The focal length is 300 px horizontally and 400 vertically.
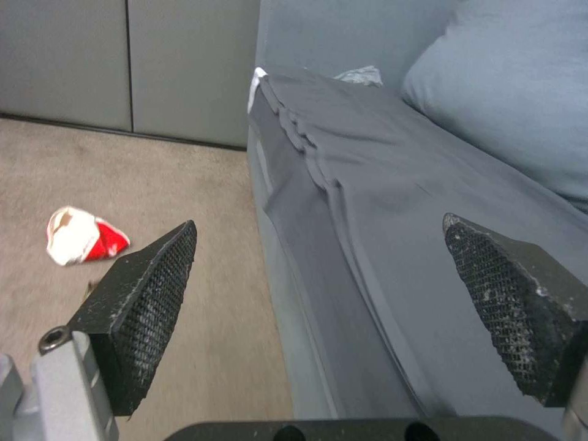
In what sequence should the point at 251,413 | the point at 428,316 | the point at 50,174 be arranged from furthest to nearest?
1. the point at 50,174
2. the point at 251,413
3. the point at 428,316

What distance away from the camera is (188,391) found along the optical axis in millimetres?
468

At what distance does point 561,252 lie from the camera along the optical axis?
0.34 meters

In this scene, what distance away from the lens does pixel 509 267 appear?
8.8cm

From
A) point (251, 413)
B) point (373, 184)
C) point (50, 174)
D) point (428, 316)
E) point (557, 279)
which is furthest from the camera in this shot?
point (50, 174)

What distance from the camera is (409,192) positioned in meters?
0.34

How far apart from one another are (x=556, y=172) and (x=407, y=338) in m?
0.42

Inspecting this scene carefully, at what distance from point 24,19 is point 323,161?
0.90 m

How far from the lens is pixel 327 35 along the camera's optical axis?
83.9cm

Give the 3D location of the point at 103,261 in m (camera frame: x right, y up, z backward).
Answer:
(-0.385, -0.065, -0.595)

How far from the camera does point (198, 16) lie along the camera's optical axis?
0.86m

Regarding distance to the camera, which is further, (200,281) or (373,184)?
(200,281)

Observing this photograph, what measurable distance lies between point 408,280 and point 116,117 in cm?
100.5

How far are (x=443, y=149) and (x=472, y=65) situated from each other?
206 millimetres

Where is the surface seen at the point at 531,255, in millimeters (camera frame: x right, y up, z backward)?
(72, -8, -89)

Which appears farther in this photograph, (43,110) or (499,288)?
(43,110)

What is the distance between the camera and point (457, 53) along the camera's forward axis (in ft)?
2.12

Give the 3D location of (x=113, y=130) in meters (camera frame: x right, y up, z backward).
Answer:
(-0.585, 0.213, -0.954)

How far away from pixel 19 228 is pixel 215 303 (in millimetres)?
414

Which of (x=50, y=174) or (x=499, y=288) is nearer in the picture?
(x=499, y=288)

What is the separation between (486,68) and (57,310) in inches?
33.19

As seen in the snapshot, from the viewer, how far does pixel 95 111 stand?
91.8cm

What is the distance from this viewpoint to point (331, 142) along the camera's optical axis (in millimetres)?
392
